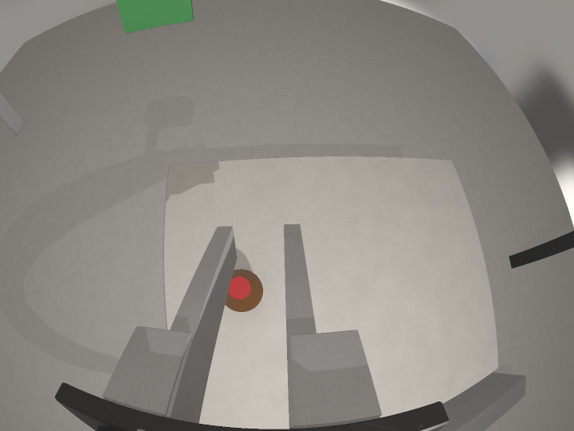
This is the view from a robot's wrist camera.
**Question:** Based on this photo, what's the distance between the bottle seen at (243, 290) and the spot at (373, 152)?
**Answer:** 1.59 m

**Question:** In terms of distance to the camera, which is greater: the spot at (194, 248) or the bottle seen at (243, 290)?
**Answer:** the spot at (194, 248)

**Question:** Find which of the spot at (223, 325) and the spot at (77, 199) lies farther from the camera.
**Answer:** the spot at (77, 199)

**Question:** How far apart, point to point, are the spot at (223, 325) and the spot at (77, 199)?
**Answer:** 1.54 m

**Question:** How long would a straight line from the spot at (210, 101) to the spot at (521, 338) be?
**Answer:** 3.19 m

